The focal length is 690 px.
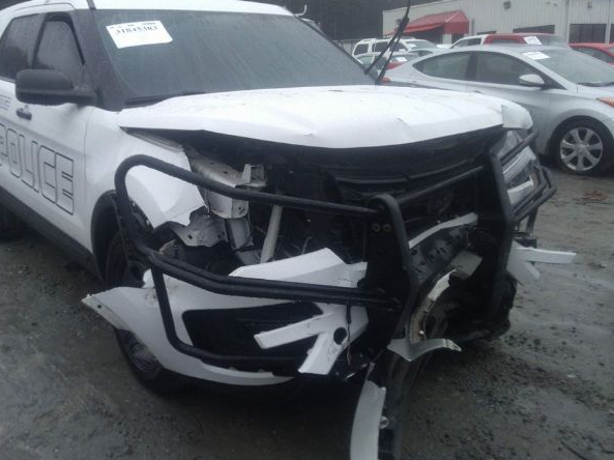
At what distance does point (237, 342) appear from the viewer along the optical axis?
2.46 meters

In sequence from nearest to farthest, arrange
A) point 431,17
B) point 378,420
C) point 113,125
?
point 378,420
point 113,125
point 431,17

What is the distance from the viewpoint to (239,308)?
7.87 ft

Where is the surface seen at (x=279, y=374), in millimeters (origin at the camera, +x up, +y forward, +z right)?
(-525, 2519, -103)

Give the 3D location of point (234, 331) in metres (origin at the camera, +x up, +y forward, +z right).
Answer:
(-0.36, 2.44, -0.26)

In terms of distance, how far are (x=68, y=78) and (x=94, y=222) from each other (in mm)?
821

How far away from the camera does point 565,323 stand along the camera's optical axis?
411cm

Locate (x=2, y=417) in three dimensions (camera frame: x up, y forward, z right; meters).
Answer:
(-0.86, 3.12, -1.40)

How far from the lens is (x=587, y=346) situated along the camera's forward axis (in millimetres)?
3831

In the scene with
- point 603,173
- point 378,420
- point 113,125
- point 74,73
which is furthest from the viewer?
point 603,173

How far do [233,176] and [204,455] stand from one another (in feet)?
3.85

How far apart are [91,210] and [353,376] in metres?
1.56

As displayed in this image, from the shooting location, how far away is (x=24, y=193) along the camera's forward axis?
4.34m

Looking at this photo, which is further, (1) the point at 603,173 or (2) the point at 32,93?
(1) the point at 603,173

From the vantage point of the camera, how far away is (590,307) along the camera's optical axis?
172 inches

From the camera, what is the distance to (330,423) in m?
3.08

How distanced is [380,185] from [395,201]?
20 cm

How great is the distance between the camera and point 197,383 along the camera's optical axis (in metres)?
2.73

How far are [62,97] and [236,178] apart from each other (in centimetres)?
120

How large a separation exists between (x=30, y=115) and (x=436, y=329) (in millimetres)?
2702

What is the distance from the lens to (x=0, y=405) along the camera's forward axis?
321 centimetres

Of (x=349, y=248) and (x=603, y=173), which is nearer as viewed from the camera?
(x=349, y=248)
